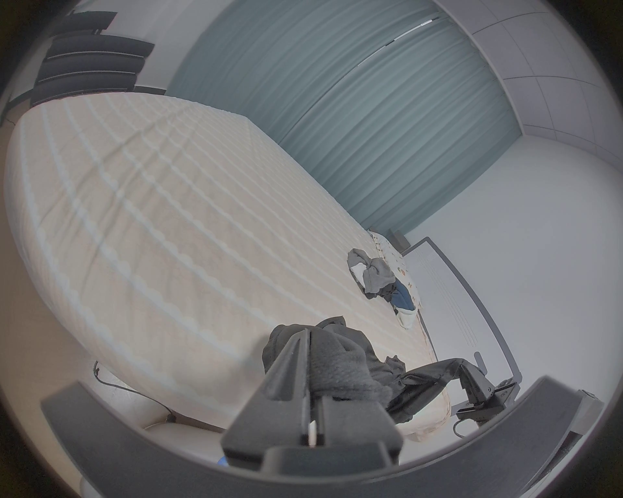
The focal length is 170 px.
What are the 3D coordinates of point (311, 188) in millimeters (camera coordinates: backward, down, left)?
(-1031, -383, -1)

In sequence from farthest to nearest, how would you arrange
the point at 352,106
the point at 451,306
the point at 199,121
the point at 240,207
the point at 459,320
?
the point at 352,106 → the point at 451,306 → the point at 459,320 → the point at 199,121 → the point at 240,207

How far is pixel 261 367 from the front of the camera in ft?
0.672

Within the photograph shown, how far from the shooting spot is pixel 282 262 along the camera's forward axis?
0.387 meters

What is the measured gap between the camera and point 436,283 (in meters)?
1.147

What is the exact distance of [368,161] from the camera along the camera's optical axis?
1.481m

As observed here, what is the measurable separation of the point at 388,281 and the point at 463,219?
4.602 feet

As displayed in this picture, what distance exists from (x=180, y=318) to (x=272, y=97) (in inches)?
72.14

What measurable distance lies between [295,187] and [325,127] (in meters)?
1.006

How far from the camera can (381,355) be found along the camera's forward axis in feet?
1.467

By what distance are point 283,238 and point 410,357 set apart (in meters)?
0.736

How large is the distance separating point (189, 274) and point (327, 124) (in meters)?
1.664

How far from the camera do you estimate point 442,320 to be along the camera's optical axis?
0.932m

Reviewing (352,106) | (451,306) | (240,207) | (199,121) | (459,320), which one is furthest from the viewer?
(352,106)

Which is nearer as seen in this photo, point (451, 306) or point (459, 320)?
point (459, 320)

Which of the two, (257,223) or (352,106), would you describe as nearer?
(257,223)

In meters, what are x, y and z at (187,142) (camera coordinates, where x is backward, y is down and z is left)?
(-0.369, -0.311, 0.359)

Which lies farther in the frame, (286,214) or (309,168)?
(309,168)

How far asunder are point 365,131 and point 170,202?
65.58 inches

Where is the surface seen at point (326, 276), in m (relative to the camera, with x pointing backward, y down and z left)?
(-0.500, 0.081, -0.047)

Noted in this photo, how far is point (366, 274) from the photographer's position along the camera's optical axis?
0.621 m

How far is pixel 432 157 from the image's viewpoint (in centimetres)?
136.0

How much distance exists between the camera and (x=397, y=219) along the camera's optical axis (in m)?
1.781
